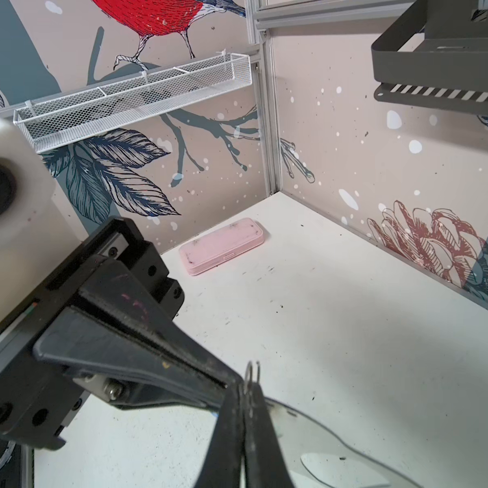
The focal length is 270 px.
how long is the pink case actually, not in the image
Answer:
203 mm
